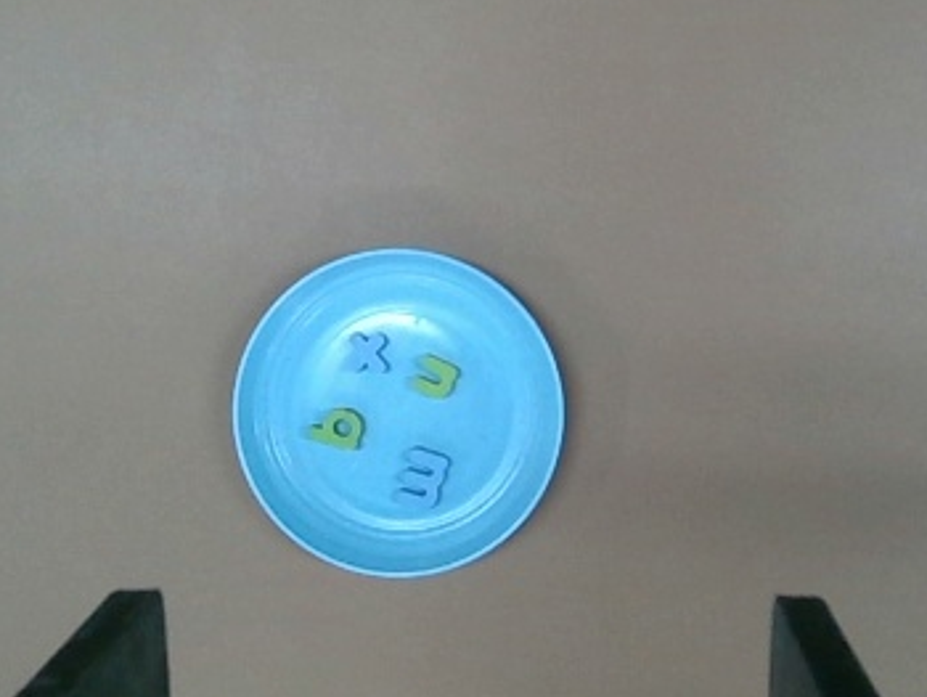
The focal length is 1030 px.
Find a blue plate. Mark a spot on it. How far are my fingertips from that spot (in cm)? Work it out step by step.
Where the fingertips would meet: pixel (468, 654), depth ~ 16.4 cm
Blue plate: pixel (398, 380), depth ~ 63.9 cm
Forward = object depth - fingertip depth = 63.9 - 16.4 = 47.5 cm
Right of the fingertips ~ -7.3 cm
Down from the fingertips ~ 0.9 cm
Distance = sqrt(forward**2 + right**2 + down**2) = sqrt(47.5**2 + (-7.3)**2 + 0.9**2) = 48.1 cm
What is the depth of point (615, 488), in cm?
64.7
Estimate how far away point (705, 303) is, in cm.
64.6
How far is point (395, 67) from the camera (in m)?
0.641
